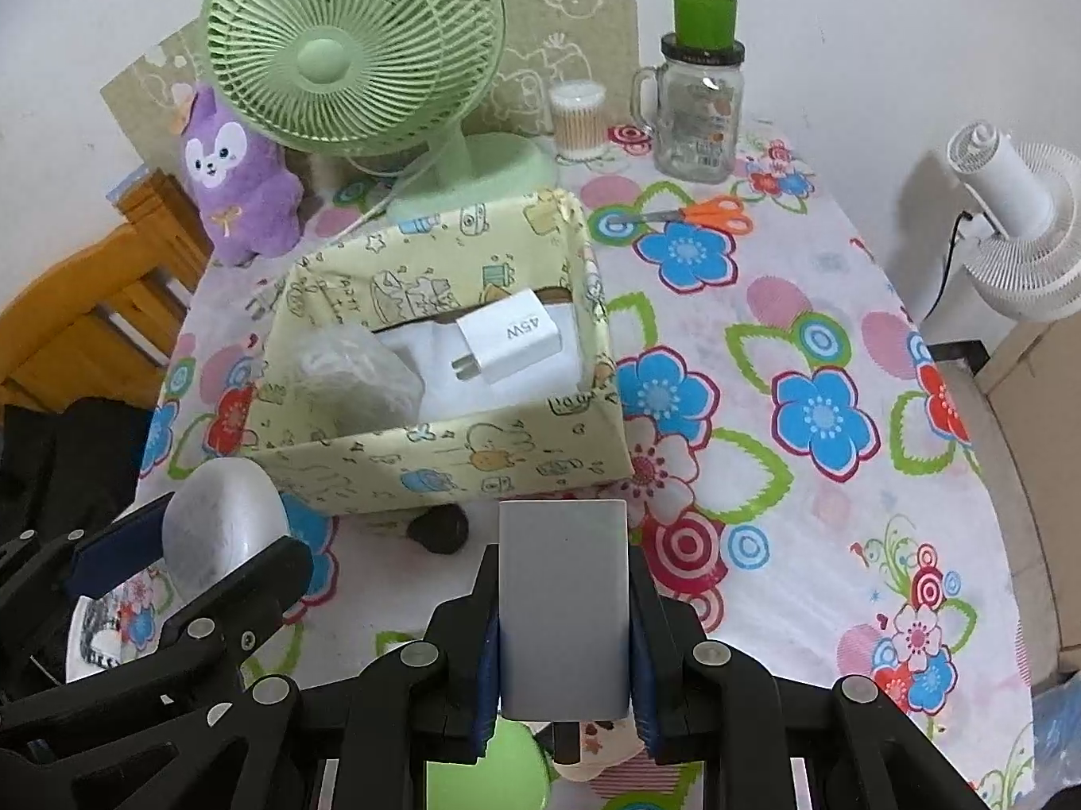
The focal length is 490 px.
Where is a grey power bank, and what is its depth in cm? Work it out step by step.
Location: (564, 552)
Opposite edges: (499, 611), (628, 611)
Size in the image = 628 - 499 = 129 px
Actual size: about 2.5 cm
Depth = focal length * actual size / size in the image = 490 * 2.5 / 129 = 9.5 cm
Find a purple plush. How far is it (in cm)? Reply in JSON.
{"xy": [246, 193], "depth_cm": 37.3}
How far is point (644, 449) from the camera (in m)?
0.300
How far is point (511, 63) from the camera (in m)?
0.400
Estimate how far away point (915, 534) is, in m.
0.252
